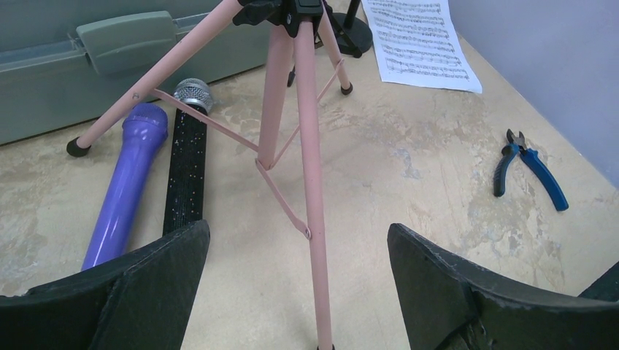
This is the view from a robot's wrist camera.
would moving the gripper left put more distance between it and the purple microphone at column 144, row 125? True or false? Answer: False
If the robot picked up the black microphone at column 192, row 92, would it need to carry it left or right to reach the pink metal tripod leg at column 304, row 40? Answer: Right
In the wrist camera image, which vertical direction is the pink metal tripod leg at column 304, row 40 from the purple microphone at column 144, row 125? Reply with down or up. Answer: Up
So to get the pink metal tripod leg at column 304, row 40 to the black microphone at column 192, row 92, are we moving it closer to the camera or farther from the camera? Answer: Farther
